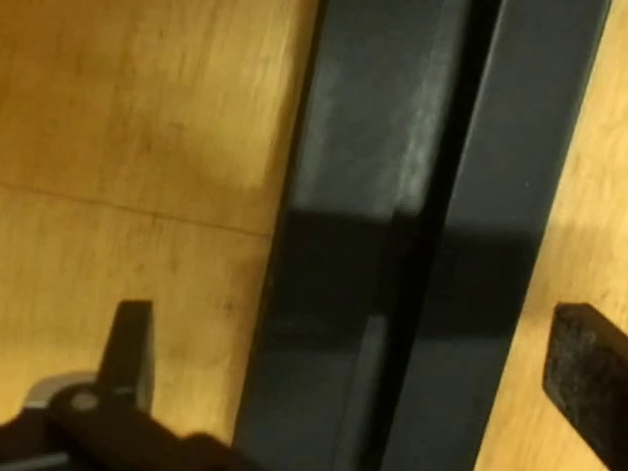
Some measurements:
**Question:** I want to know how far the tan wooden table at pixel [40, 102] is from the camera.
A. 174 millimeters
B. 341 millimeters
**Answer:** A

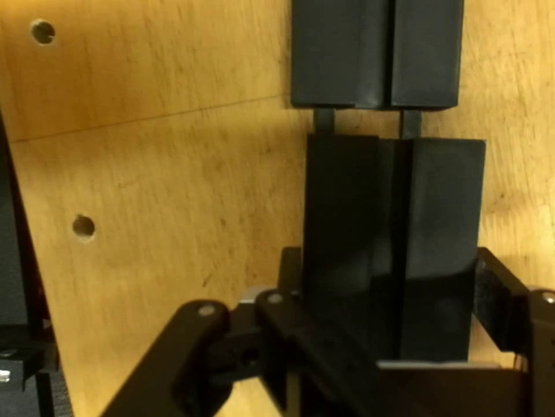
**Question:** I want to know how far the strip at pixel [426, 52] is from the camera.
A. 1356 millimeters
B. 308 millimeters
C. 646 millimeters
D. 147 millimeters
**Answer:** D

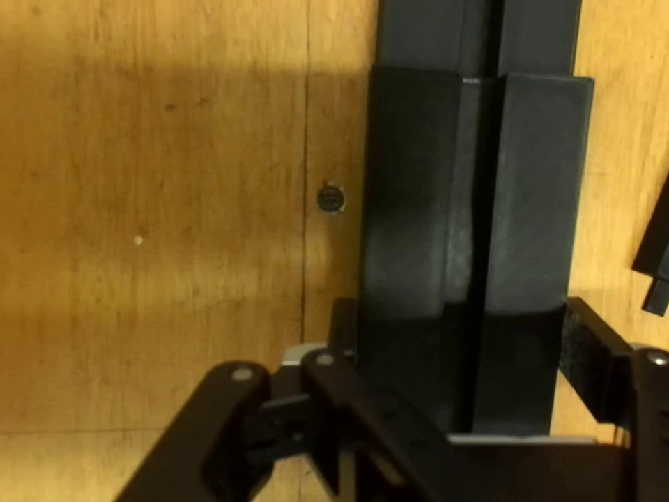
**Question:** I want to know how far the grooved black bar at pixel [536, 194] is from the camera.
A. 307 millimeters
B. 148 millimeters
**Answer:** B

